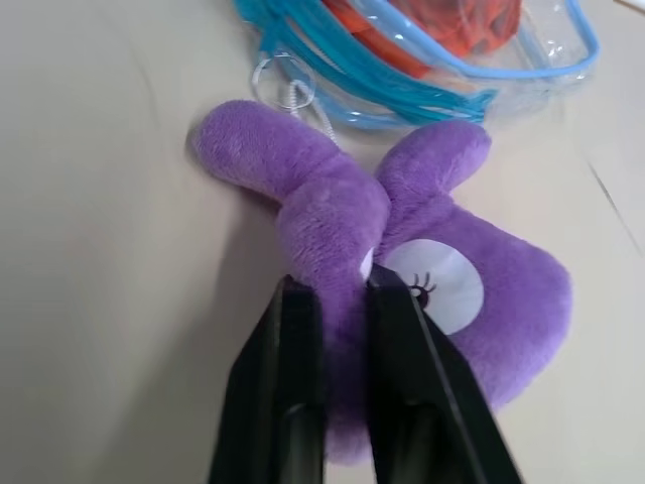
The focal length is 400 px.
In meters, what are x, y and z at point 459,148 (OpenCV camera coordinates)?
(0.043, -0.028, 0.121)

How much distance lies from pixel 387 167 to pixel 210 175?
58 mm

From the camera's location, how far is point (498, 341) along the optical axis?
0.096 m

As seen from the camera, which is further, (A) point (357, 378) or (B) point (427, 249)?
(B) point (427, 249)

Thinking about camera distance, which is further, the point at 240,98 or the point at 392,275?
the point at 240,98

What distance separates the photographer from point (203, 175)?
0.132 meters

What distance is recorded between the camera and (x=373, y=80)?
139mm

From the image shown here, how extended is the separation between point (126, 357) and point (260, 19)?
0.391 ft

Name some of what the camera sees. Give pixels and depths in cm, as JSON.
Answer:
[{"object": "purple plush toy", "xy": [454, 292], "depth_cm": 10.3}]

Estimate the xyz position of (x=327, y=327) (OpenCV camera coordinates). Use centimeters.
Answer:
(0.2, 1.7, 7.7)

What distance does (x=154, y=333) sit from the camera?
0.361 feet

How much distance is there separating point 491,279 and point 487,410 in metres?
0.050

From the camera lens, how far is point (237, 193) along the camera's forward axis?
134 mm

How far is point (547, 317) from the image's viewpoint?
0.098m

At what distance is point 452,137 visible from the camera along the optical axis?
0.121 metres

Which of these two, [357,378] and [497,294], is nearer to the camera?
[357,378]

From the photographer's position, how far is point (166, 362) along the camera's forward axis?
4.28 inches

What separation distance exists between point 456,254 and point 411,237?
0.013 meters
